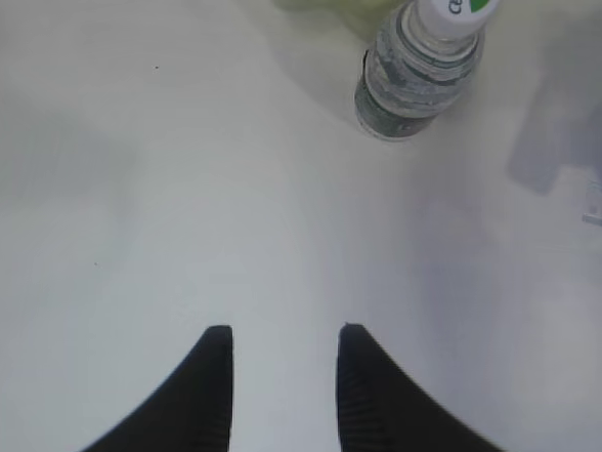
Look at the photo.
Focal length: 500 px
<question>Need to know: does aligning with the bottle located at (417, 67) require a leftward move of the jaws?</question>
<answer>No.</answer>
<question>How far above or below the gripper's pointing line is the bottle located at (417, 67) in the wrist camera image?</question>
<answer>6.1 cm up.</answer>
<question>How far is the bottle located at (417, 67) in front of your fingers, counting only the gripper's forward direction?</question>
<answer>16.9 cm.</answer>
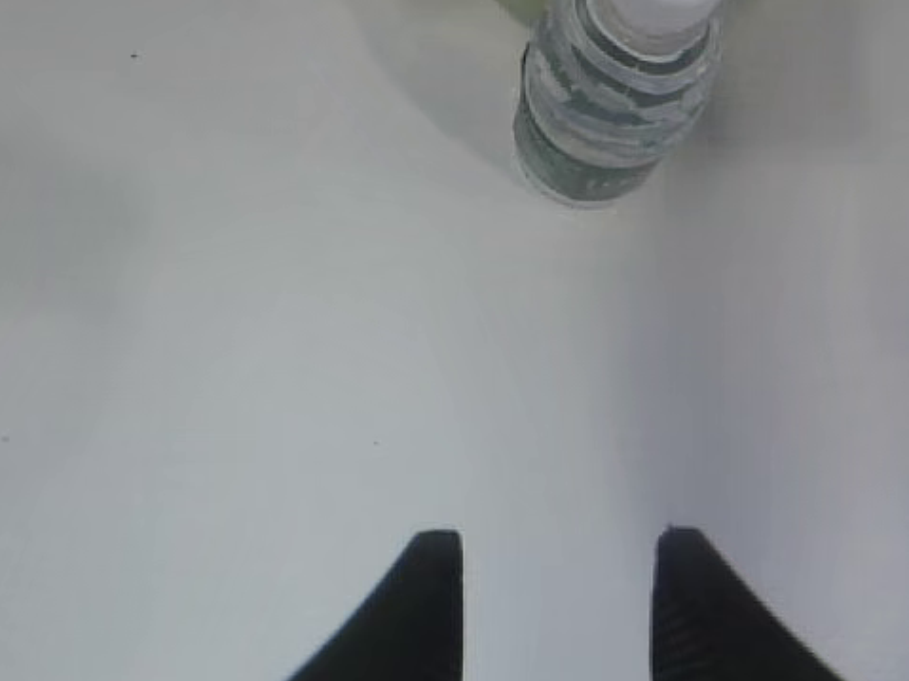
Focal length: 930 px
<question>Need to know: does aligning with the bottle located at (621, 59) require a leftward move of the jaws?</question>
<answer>No.</answer>
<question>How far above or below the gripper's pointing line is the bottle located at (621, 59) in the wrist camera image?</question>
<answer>5.9 cm up.</answer>
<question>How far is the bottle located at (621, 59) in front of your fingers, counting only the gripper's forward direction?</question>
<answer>17.0 cm.</answer>
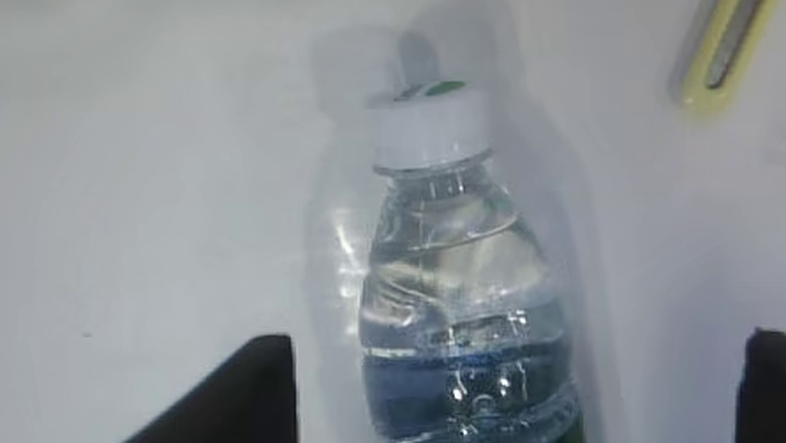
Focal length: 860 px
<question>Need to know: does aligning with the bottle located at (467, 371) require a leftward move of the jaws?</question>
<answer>Yes.</answer>
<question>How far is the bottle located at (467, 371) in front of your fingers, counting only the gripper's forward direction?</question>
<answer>9.2 cm.</answer>
